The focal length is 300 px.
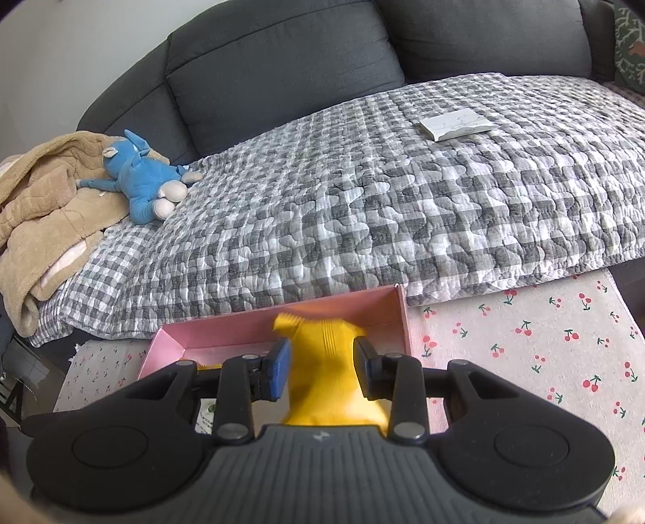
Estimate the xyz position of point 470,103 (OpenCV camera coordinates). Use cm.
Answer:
(23.6, -26.7, 37.0)

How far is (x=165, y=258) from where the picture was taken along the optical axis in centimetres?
37.0

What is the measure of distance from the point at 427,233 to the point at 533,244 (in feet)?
0.321

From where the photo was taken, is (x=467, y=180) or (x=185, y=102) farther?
(x=185, y=102)

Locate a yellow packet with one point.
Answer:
[331,371]

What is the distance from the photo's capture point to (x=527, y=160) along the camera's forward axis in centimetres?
22.3

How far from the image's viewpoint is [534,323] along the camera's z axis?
0.642 ft

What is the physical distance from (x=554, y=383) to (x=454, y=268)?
12.4cm

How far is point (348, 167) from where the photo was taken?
0.325m

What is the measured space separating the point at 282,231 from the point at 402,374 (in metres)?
0.236

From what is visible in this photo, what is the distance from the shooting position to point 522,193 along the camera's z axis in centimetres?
21.4

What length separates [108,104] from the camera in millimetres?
702

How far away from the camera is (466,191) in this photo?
0.233m

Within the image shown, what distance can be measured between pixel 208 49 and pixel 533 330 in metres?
0.871

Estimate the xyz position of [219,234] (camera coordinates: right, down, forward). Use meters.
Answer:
(-0.120, -0.047, 0.345)

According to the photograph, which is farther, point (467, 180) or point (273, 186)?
point (273, 186)

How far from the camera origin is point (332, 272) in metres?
0.263

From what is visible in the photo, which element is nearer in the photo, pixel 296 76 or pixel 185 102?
pixel 296 76
